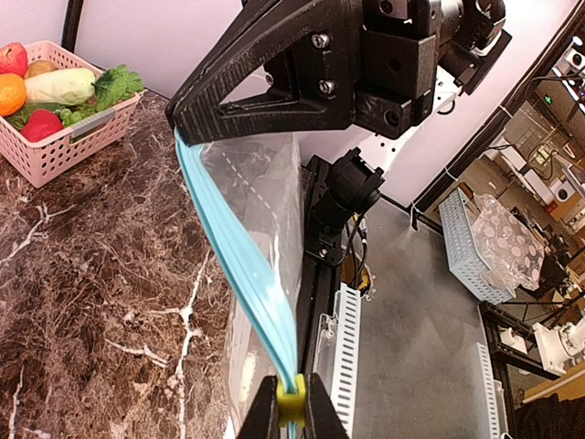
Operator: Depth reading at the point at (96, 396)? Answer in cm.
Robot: 23.1
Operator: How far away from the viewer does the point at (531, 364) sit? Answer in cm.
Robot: 56.5
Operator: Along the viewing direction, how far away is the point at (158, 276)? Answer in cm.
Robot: 35.4
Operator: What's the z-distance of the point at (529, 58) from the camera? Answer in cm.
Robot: 46.1
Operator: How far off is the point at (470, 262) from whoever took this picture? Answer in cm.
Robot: 59.9
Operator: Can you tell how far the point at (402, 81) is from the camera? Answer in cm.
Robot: 11.4
